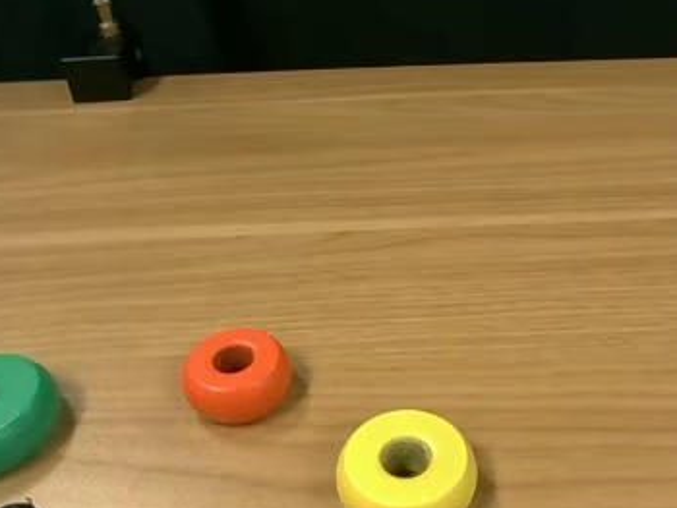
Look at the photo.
How far is the surface at <155, 51> from me, looking through this camera (inches)? Answer in a sentence.
It's about 26.9 in away.
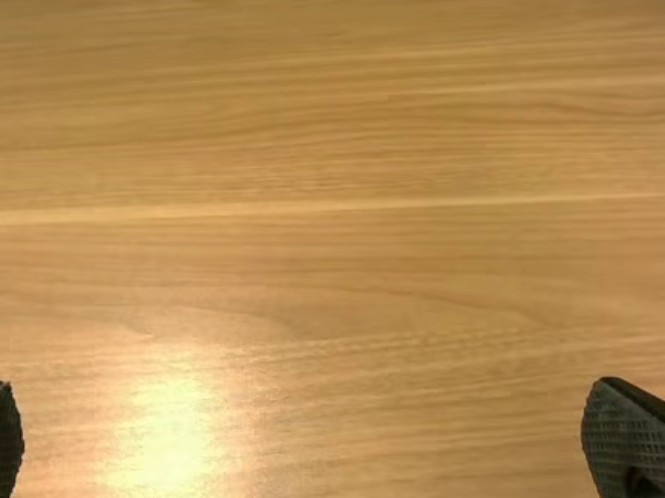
How far is the surface at <584, 150> from me, looking through this camera (inches)? Answer in a sentence.
It's about 13.5 in away.
